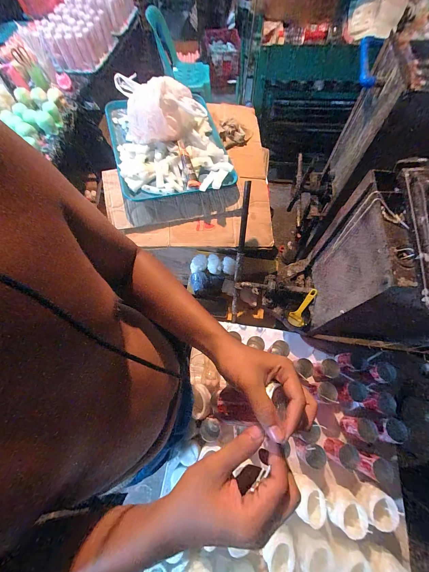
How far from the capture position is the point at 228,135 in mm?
778

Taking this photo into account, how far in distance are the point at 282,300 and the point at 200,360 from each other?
0.323 m

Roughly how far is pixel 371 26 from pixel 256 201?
140.4 centimetres

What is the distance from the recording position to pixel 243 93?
6.359 feet

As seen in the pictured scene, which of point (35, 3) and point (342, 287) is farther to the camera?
point (35, 3)

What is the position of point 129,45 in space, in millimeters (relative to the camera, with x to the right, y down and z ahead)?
(-614, -1745, 1687)

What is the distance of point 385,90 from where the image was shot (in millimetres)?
764

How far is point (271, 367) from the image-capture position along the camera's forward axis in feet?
0.935

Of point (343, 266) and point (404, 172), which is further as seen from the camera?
point (343, 266)

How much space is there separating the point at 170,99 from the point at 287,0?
114.6 centimetres

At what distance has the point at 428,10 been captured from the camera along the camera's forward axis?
1280mm

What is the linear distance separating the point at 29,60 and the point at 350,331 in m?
2.048

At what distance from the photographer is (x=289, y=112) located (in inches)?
61.16

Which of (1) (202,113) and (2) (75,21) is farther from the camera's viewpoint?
(2) (75,21)

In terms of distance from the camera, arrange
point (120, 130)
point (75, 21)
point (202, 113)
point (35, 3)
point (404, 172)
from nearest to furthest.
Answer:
point (404, 172), point (202, 113), point (120, 130), point (75, 21), point (35, 3)

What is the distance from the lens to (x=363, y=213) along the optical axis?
1.573ft

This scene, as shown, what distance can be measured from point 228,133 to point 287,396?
82.1 cm

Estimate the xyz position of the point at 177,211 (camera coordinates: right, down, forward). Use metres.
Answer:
(-0.112, -0.227, 0.705)

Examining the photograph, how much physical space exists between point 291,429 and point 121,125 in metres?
0.938

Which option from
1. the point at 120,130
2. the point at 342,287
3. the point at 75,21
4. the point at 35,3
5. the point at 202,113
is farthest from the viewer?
the point at 35,3

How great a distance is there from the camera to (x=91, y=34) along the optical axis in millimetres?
1284

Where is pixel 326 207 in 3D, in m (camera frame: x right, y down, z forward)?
(0.553, -0.388, 1.149)

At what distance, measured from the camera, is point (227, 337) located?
31.8 centimetres
